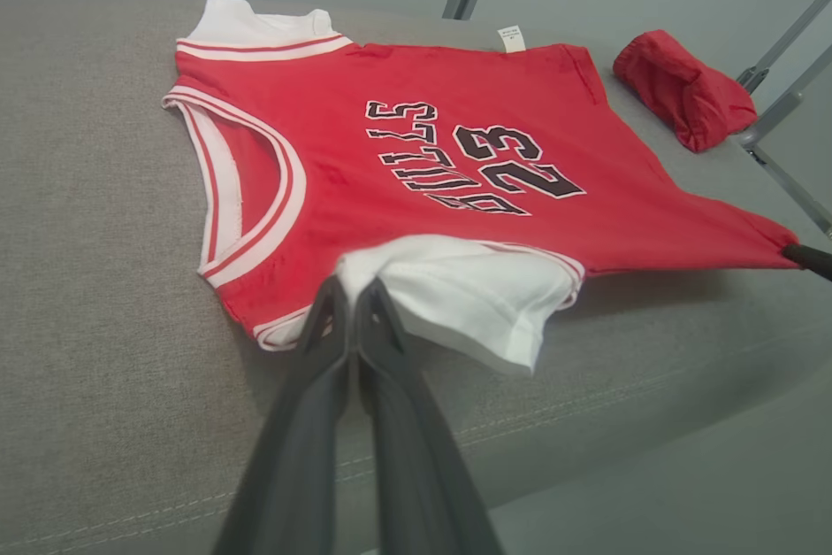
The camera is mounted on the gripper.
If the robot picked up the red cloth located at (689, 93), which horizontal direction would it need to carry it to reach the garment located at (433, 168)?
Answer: left
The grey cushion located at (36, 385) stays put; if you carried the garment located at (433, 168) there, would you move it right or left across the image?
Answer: left
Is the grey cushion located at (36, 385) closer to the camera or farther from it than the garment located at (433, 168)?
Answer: closer
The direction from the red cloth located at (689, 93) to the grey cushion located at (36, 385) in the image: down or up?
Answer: down
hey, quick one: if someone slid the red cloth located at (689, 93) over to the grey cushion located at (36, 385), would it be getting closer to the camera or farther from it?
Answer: closer
